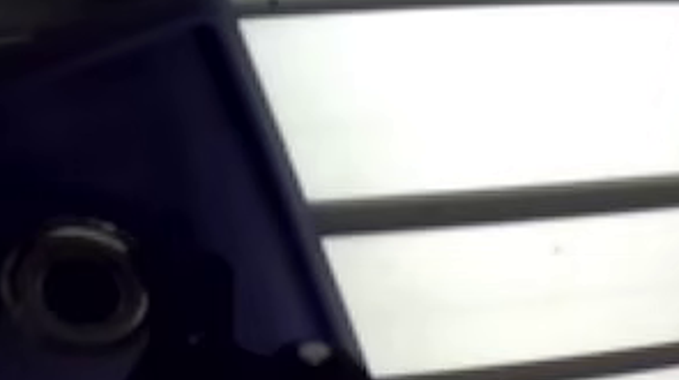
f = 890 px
Input: Quick one: depth of the surface at column 670, row 355 (metres)? Use a full sentence.
Output: Along the camera's viewing axis, the surface at column 670, row 355 is 0.225 m out.
Input: What distance is the surface at column 509, row 93 from the camera at (metres)? Use a full sentence.
Output: In this image, the depth of the surface at column 509, row 93 is roughly 0.180 m.
Input: What's the 3D distance the surface at column 77, row 35 to the surface at column 670, row 355 (metres)? Use a full sentence.
Output: The real-world distance between the surface at column 77, row 35 and the surface at column 670, row 355 is approximately 0.172 m.
Input: Let me know the depth of the surface at column 502, row 164. [metres] Use a full sentence.
Output: The surface at column 502, row 164 has a depth from the camera of 0.187 m.
